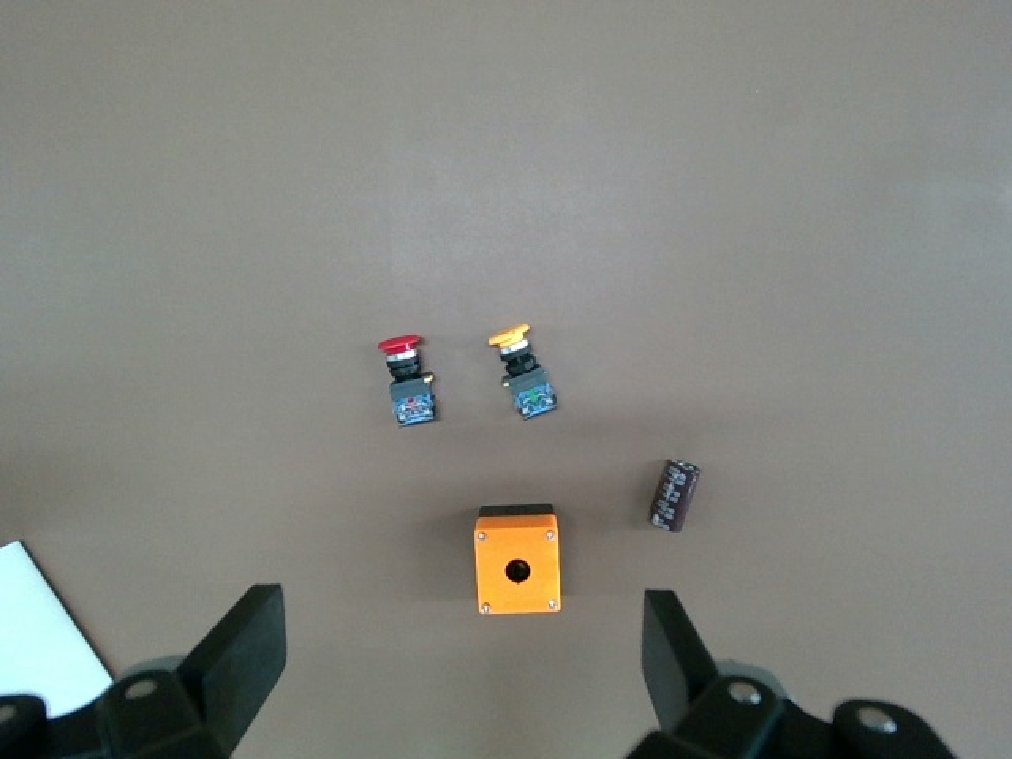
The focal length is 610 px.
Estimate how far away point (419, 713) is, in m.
0.617
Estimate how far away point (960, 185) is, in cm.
54.1
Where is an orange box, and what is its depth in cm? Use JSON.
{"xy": [517, 577], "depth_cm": 54.0}
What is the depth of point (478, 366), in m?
0.571
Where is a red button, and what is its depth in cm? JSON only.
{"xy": [402, 343], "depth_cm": 54.0}
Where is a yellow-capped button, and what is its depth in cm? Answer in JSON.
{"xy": [511, 336], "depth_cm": 53.7}
